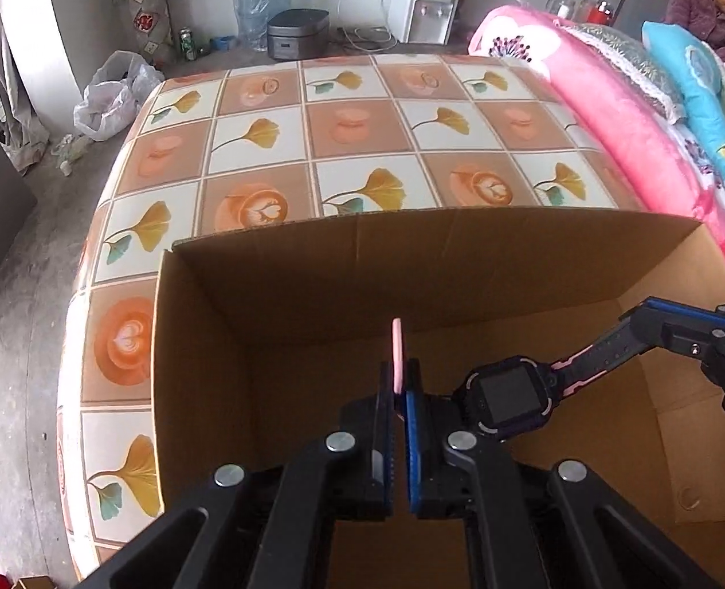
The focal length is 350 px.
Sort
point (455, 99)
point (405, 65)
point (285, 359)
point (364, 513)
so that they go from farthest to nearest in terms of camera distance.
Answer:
point (405, 65), point (455, 99), point (285, 359), point (364, 513)

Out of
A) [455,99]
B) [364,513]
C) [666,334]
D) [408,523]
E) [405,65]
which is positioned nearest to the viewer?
[364,513]

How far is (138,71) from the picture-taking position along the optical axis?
1.004 m

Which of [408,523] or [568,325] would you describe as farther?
[568,325]

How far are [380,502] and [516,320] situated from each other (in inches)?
7.61

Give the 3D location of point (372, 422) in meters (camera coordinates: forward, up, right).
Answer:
(0.092, -0.035, 0.002)

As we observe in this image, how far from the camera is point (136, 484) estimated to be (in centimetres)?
16.5

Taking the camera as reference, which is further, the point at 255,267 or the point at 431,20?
the point at 431,20

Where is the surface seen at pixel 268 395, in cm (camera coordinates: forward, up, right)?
(20.0, -6.0, -5.7)

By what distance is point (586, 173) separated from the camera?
0.311 m

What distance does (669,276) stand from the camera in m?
0.182

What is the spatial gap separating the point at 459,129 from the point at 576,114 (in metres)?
0.215

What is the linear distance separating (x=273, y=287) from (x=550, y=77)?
57.6 centimetres

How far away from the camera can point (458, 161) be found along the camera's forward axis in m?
0.309

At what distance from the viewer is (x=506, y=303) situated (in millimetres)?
210

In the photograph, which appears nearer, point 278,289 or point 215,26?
point 278,289

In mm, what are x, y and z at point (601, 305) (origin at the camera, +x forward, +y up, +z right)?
(235, -10, 190)

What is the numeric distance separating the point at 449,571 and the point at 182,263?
0.212 meters

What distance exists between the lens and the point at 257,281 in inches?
5.90

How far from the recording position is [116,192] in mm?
269

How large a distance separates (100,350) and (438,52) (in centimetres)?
182.4

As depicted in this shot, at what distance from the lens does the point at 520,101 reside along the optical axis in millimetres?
369

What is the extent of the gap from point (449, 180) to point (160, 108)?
0.355 metres
